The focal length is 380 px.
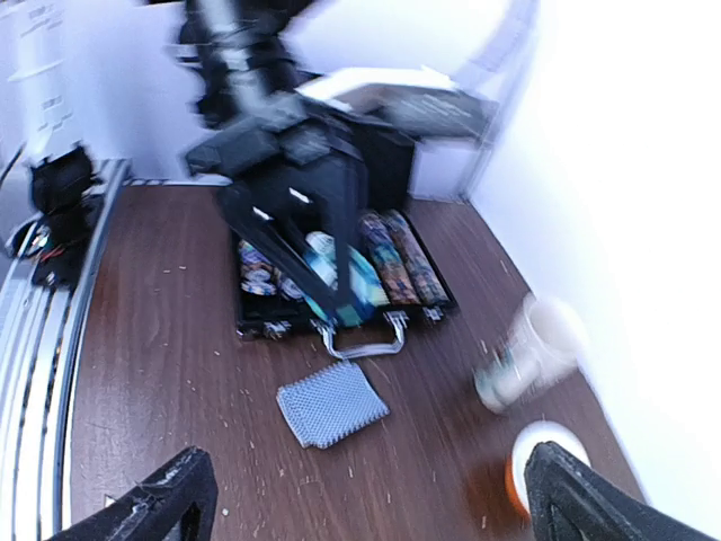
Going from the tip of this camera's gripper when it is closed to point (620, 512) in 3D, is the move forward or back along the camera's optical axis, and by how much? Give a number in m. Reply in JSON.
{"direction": "back", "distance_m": 0.039}

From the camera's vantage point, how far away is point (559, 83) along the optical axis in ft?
1.962

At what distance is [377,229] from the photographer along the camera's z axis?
1.904 ft

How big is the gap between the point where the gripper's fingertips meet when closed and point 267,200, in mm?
127

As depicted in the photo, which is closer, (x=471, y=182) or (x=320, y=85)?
(x=320, y=85)

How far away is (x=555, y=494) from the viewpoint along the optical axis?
7.7cm

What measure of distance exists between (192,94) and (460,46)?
0.484m

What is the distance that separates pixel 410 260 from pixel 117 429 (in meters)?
0.434

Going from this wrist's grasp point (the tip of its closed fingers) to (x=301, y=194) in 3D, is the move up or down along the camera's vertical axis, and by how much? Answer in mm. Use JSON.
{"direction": "up", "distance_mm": 88}

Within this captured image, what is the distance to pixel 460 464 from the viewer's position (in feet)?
1.263

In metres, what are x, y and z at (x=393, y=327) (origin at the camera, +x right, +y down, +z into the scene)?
(0.035, 0.076, 0.480)

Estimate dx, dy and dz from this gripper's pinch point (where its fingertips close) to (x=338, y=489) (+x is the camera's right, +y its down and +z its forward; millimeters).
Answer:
(-28, 164, 241)

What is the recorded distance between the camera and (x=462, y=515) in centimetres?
34.0

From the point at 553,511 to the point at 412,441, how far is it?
13.47 inches

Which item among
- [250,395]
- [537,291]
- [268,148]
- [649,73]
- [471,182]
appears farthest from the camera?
[471,182]

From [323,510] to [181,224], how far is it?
43.3 centimetres

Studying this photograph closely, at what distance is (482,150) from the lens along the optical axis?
2.598ft

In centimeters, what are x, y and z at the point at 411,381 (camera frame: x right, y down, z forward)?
(5.6, 14.0, 45.2)

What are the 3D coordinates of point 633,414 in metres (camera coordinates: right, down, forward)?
(0.404, 0.221, 0.450)

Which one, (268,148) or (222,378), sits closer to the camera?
(268,148)

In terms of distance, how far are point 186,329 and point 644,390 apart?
63.0 centimetres

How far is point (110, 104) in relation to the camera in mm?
517

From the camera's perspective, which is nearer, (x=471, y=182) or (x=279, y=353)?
(x=279, y=353)

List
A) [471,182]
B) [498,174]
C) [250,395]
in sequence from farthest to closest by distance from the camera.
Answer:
[471,182]
[498,174]
[250,395]

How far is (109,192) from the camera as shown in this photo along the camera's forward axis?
0.527 metres

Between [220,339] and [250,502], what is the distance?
188 mm

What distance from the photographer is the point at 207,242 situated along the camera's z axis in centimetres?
51.7
